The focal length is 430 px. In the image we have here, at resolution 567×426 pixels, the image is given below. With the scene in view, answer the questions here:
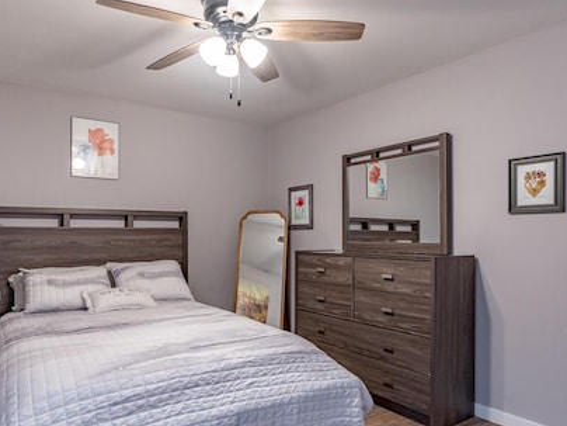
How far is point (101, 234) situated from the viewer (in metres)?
3.62

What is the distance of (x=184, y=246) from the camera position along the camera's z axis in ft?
13.4

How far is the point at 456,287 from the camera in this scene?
9.55ft

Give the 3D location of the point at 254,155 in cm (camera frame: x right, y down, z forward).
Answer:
(-34, -64, 485)

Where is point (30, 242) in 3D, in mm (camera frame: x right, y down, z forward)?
(-2038, 237, 3284)

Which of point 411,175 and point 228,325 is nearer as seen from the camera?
point 228,325

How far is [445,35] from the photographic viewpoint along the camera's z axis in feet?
9.23

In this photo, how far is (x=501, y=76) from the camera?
2963 mm

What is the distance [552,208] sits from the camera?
8.81 feet

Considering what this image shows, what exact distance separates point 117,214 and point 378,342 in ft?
8.05

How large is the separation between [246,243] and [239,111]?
135cm

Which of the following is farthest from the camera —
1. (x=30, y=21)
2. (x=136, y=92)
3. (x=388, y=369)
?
(x=136, y=92)

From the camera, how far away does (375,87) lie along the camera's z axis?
373 cm

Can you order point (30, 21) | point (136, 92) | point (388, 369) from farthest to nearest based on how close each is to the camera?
point (136, 92) > point (388, 369) > point (30, 21)

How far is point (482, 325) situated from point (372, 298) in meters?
0.72

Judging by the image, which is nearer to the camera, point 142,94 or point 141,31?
point 141,31

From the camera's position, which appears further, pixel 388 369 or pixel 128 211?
pixel 128 211

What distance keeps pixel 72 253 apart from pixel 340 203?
240cm

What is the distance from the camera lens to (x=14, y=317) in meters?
2.80

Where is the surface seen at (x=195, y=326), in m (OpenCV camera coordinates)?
(-0.52, 0.66, 2.45)

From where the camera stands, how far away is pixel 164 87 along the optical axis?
140 inches

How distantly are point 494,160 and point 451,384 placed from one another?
4.87ft

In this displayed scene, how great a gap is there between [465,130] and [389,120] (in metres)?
0.66
